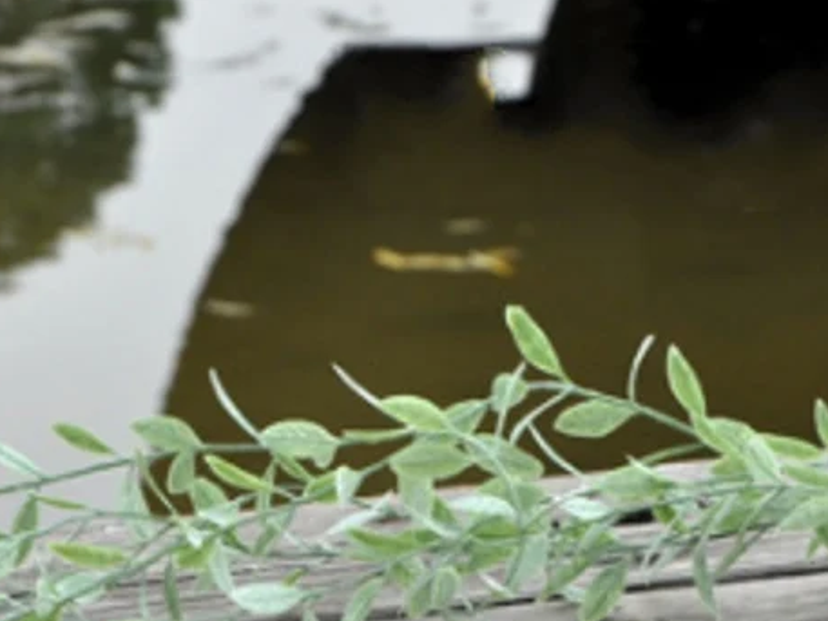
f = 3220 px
Under 7 metres from the camera, the debris on water surface at 450,261?
Yes
The spot at pixel 252,346 and the debris on water surface at 450,261: distance?
About 0.24 metres
I'd like the distance from the camera to the spot at pixel 252,346.
About 2.55 metres
i need the depth for the spot at pixel 133,286
About 2.66 metres
From where this photo was taken, how far away is the spot at pixel 138,348?
About 2.56 metres
Tell me how far into the scene the spot at pixel 256,261 sits, measured from the camera.
About 2.70 metres
Please give distance of the spot at pixel 256,261 from the spot at pixel 133,286.
About 0.11 metres
